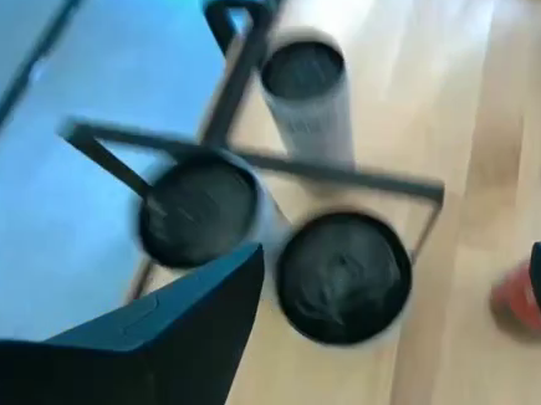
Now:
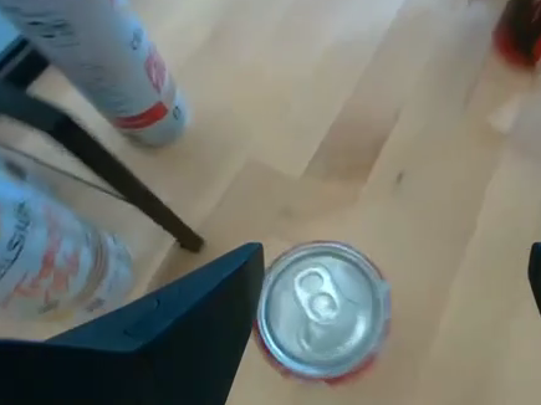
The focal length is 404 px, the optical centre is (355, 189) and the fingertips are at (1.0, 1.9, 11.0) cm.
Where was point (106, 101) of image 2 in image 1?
[318, 165]
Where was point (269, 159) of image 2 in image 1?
[433, 180]
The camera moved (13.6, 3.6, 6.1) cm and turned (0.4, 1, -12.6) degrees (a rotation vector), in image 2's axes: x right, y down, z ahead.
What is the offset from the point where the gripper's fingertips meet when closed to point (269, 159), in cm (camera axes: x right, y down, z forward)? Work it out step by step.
Match in image 1: (433, 180)
Lens distortion: small
With the camera's turn undone = (433, 180) rotated by (-0.4, -1, 12.6) degrees = (426, 199)
Disparity in x = 426 - 269 = 157 px
Pixels from centre = 426 - 355 = 71 px
Depth = (focal length * move right - pixels from centre * move ahead) / disparity = (404 * 13.6 - 71 * 6.1) / 157 = (5494.4 - 433.1) / 157 = 5061.3 / 157 = 32.2 cm
Right of the camera = (x - centre x) * depth / focal length = (269 - 355) * 32.2 / 404 = -6.9 cm
Down from the camera = (y - centre y) * depth / focal length = (159 - 189) * 32.2 / 404 = -2.4 cm
Offset = (right, down, depth) - fingertips = (-6.9, -2.4, 32.2) - (1.0, 1.9, 11.0) = (-7.9, -4.3, 21.2) cm
Is that point where the fingertips would close? no
